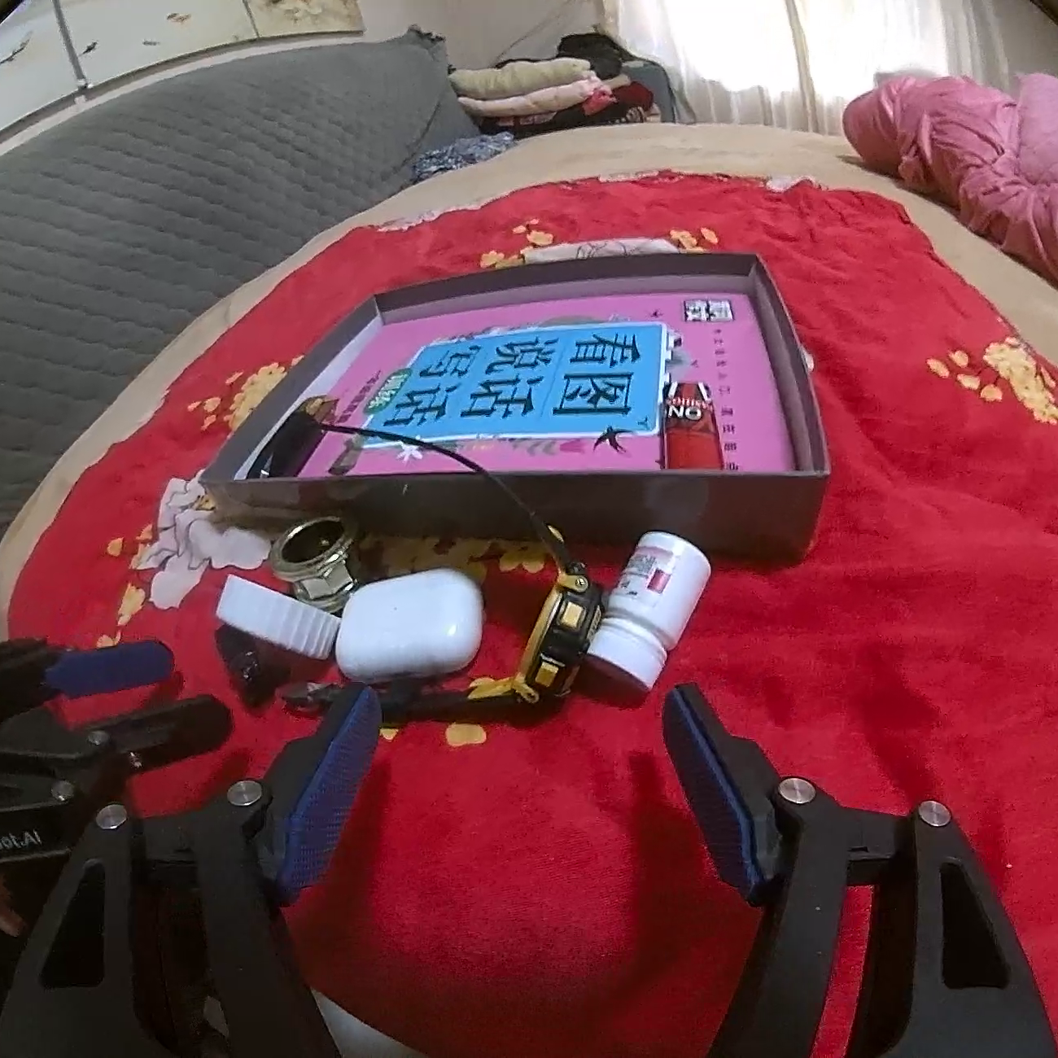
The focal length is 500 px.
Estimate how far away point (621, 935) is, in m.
0.102
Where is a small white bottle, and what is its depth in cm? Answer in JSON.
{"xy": [654, 596], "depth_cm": 14.8}
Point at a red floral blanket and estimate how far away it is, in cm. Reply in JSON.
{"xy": [509, 868], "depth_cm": 12.1}
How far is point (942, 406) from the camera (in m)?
0.186
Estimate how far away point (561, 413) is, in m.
0.237
